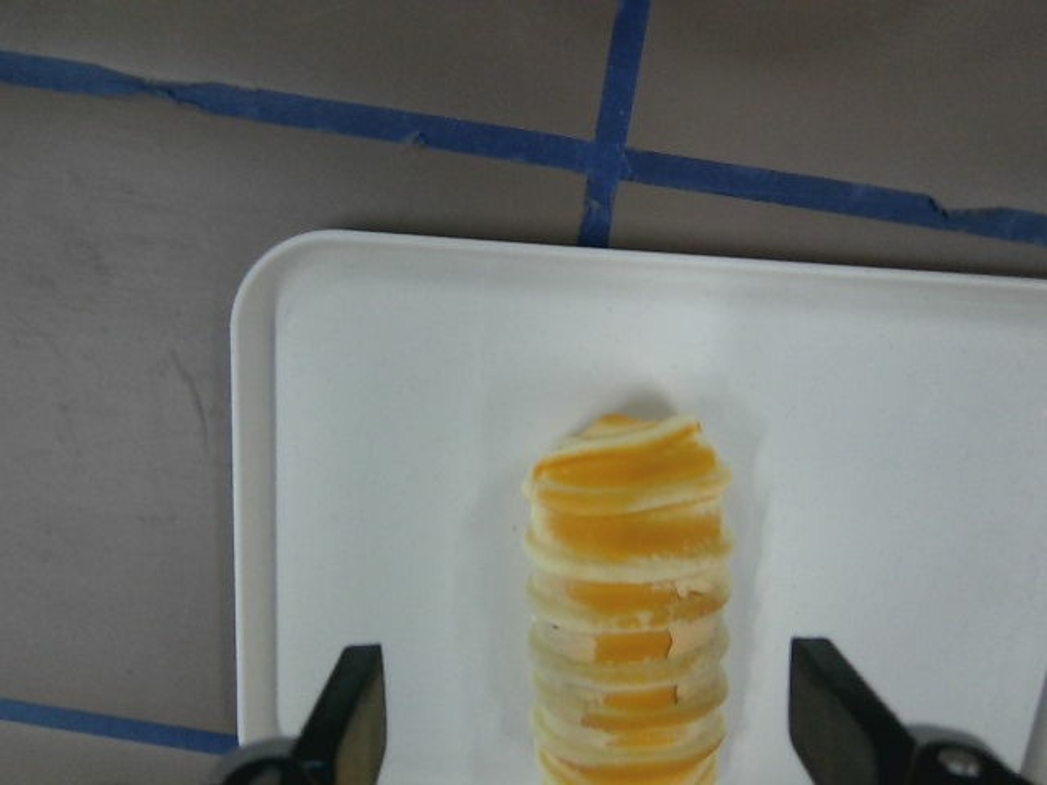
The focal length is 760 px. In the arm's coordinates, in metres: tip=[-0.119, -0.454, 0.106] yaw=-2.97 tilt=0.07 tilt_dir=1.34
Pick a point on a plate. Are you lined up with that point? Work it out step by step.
Plate: pixel (409, 368)
Going straight down, the gripper lands at: (573, 541)
Error right in the picture ≈ -0.053 m
Error up in the picture ≈ 0.049 m
Picture right, in the arm's axes = (cos(yaw), sin(yaw)) = (cos(-2.97), sin(-2.97)) = (-0.985, -0.171)
Picture up, in the arm's axes = (-sin(yaw), cos(yaw)) = (0.171, -0.985)
Move = error right * picture right + error up * picture up = -0.053 * (-0.985, -0.171) + 0.049 * (0.171, -0.985) = (0.061, -0.039) m
Goal = tip + move = (-0.119, -0.454) + (0.061, -0.039) = (-0.058, -0.493) m
Length of the move = sqrt(0.061^2 + (-0.039)^2) = 0.072 m
Lined up (within 0.02 m)? 0.072 >= 0.02, so no
